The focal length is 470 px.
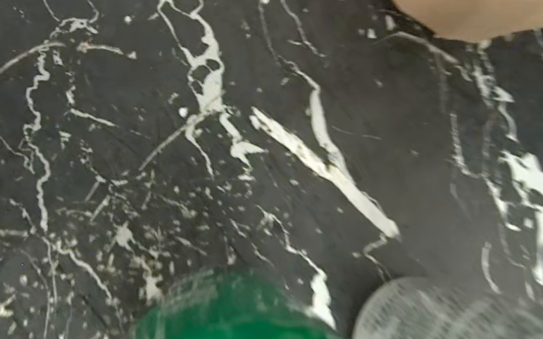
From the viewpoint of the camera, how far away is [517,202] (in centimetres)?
23.4

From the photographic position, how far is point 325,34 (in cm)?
21.2

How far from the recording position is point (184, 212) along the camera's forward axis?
187 millimetres

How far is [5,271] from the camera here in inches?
6.54

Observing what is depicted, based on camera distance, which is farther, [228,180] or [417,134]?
[417,134]

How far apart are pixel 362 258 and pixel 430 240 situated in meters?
0.03

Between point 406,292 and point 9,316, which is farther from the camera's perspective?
point 406,292

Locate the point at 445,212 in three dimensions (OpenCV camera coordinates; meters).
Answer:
(0.077, 0.017, 0.222)

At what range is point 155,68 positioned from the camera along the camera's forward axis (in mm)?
188

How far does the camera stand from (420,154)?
0.725 ft

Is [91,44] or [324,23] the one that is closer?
[91,44]

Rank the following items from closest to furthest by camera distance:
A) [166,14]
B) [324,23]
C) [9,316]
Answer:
[9,316] < [166,14] < [324,23]

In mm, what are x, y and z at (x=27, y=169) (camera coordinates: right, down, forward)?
(-90, 0, 170)

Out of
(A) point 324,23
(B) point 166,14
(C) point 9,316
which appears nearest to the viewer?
(C) point 9,316

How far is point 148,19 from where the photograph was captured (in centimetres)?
18.8

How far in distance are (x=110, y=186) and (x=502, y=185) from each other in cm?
17.9

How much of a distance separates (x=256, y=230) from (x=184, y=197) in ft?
0.10

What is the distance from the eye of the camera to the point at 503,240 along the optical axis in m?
0.23

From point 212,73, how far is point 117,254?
7.7 cm

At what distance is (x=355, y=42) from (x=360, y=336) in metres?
0.12

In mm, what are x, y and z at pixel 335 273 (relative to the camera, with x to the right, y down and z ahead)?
(26, 39, 203)

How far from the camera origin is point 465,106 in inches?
9.09

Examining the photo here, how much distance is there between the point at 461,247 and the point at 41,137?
7.22 inches
